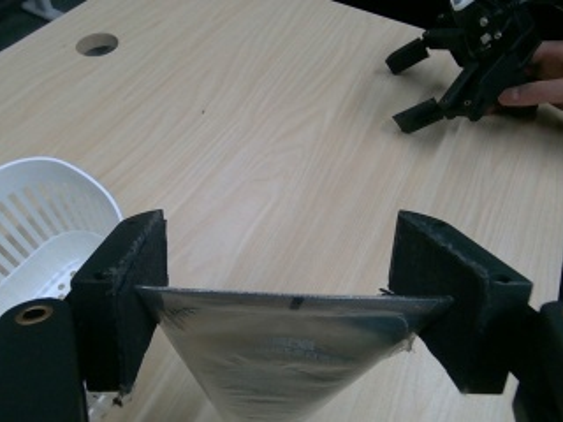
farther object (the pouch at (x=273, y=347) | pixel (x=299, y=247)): Pixel (x=299, y=247).
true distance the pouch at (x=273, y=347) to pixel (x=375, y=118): 36.4 cm.
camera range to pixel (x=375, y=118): 40.4 cm.
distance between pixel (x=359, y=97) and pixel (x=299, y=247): 20.2 cm.
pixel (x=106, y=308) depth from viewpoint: 6.5 cm.
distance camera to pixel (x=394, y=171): 36.4 cm.
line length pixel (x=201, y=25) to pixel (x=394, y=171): 30.6 cm.
